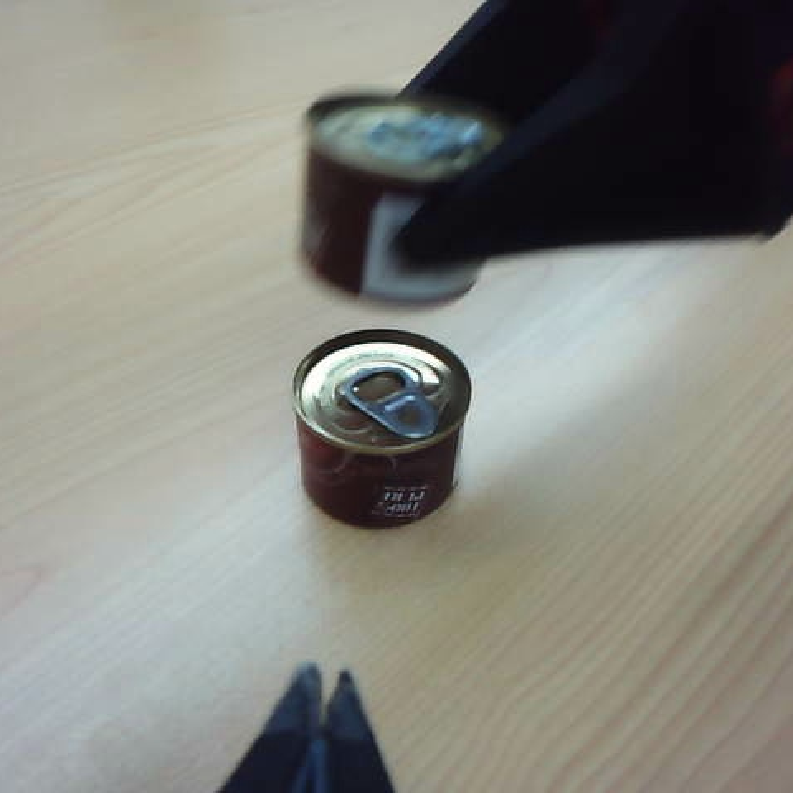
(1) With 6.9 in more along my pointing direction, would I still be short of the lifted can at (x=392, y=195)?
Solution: No.
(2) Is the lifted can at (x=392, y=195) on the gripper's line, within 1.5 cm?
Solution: No.
